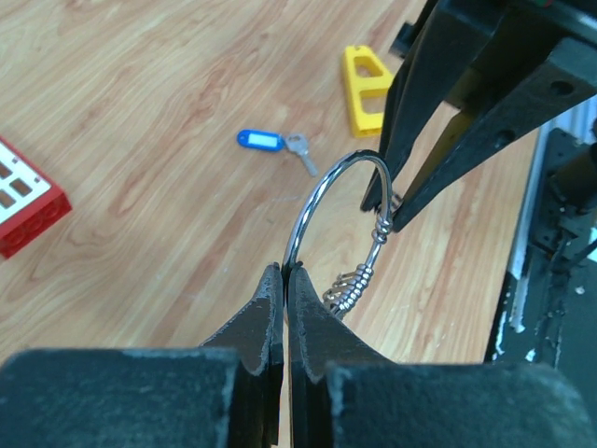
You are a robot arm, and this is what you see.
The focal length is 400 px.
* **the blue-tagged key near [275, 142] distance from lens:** 41.8cm
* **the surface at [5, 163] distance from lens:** 30.9cm
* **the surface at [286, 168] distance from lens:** 41.6cm
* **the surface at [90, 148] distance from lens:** 36.8cm
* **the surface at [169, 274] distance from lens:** 33.9cm
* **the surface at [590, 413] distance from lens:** 38.3cm
